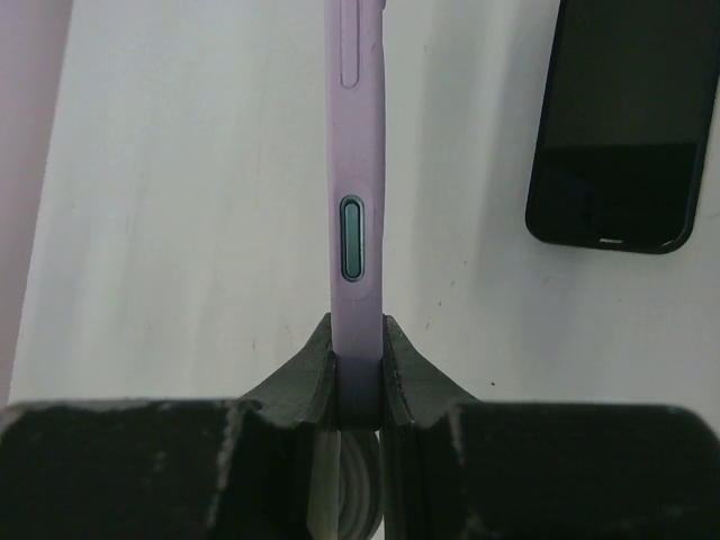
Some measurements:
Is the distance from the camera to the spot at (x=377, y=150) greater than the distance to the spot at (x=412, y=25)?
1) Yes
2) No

2) No

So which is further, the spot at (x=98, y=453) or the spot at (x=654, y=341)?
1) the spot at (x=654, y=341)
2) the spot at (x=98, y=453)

1) the spot at (x=654, y=341)

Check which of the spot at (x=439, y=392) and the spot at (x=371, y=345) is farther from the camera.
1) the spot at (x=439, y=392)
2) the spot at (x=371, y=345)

2) the spot at (x=371, y=345)

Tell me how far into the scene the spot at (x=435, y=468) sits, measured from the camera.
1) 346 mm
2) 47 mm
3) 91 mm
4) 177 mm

2) 47 mm

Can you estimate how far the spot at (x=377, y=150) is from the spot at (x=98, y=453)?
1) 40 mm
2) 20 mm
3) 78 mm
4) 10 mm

3) 78 mm

